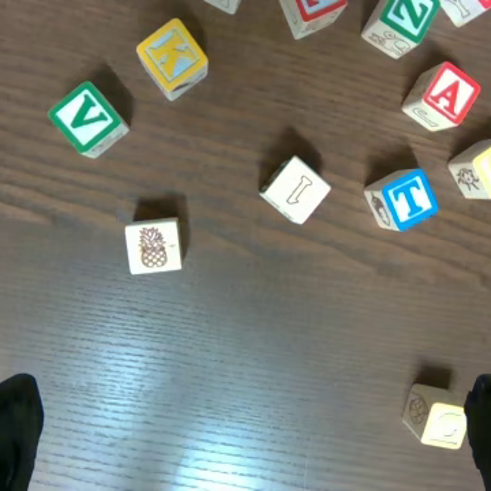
Question: Camera view: the yellow-topped cube at 172,56 left or right of the gripper?
Answer: left

Question: What distance is the pineapple block at 152,236 from the robot's fingertips, in centimeters?
Answer: approximately 17.9 cm

Question: Would the gripper still be short of the yellow-topped cube at 172,56 after advancing 30 cm in the direction it points? Yes or no?
Answer: no

